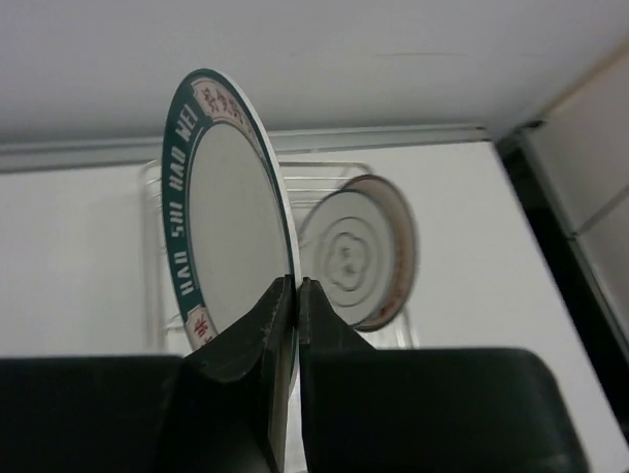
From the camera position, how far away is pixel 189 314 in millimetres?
245

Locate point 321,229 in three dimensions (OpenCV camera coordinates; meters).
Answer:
(0.009, -0.009, 0.546)

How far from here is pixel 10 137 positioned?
0.547m

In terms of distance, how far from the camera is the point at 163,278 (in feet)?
1.756

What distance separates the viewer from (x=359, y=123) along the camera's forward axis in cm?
74.0

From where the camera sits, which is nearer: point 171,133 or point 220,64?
point 171,133

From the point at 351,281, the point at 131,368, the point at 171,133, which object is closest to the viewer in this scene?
the point at 131,368

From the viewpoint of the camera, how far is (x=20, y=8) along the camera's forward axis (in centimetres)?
38.9

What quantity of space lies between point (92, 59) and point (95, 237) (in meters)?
0.218

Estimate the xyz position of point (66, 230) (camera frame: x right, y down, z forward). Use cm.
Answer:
(-32.2, -0.7, 52.1)

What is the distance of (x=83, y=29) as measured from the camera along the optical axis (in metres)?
0.425

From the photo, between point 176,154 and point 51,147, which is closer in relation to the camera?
point 176,154

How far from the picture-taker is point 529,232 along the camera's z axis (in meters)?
0.779

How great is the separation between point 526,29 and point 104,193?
0.664 meters

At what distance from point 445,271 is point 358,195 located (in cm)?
27.4

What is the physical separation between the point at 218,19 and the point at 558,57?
0.600m

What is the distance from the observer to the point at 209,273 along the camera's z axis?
234 millimetres
